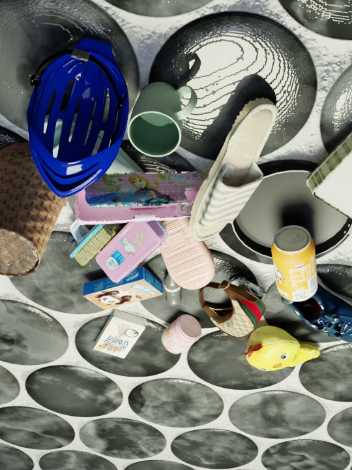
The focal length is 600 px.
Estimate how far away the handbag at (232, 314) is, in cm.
128.2
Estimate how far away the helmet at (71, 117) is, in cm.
87.2
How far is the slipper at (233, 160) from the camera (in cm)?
100.4
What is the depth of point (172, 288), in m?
1.266
